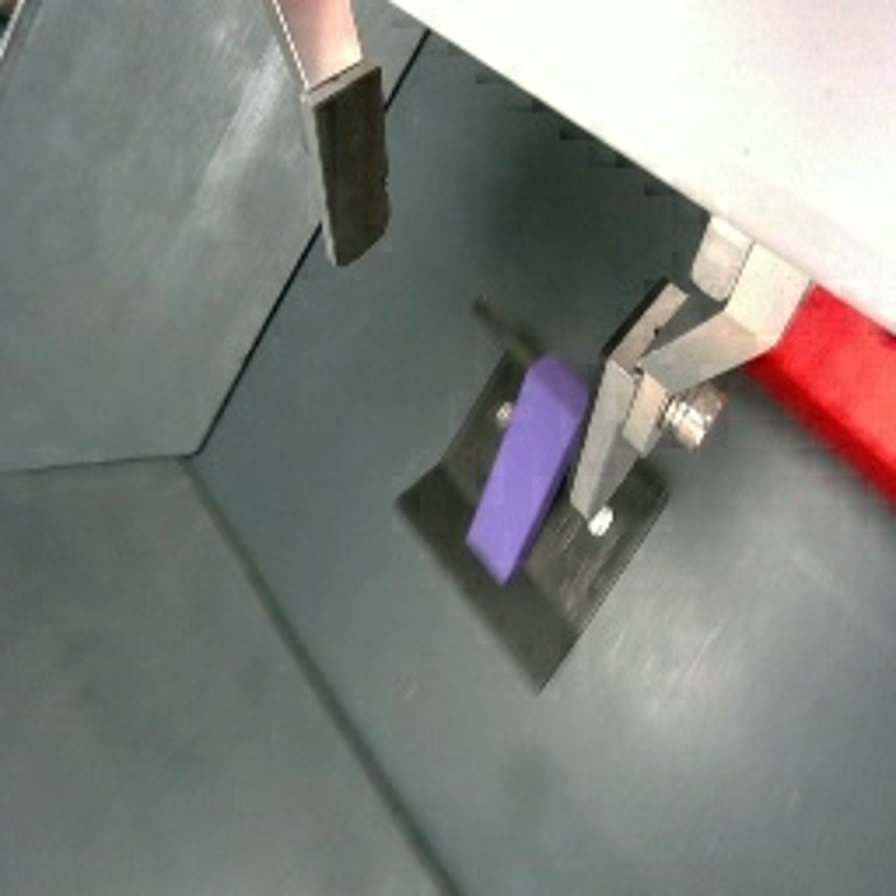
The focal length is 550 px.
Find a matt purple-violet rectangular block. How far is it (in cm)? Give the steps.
Pixel: (537, 453)
Edges: (499, 460), (561, 482)
Size in pixels = sqrt((561 - 499)^2 + (482 - 460)^2) = 66 px
Actual size ≈ 3.4 cm
Depth = focal length * actual size / size in pixels = 550 * 3.4 / 66 = 28.3 cm
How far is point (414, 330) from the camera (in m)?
0.387
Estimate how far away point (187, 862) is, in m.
0.323
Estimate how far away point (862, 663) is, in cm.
27.2
